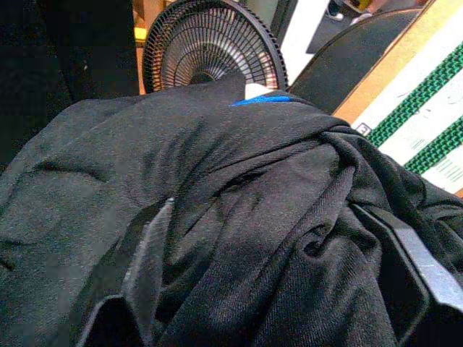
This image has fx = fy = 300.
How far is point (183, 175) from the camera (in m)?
0.11
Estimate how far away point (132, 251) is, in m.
0.08
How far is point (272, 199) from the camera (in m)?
0.10
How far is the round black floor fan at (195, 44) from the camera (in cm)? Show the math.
True span ~ 23.4 cm
Edge pixels: (145, 46), (276, 43)
Span in the image = sqrt((276 - 145)**2 + (46 - 43)**2) = 131 px
Depth = focal length * true span / span in the image = 300 * 23.4 / 131 = 53.6 cm
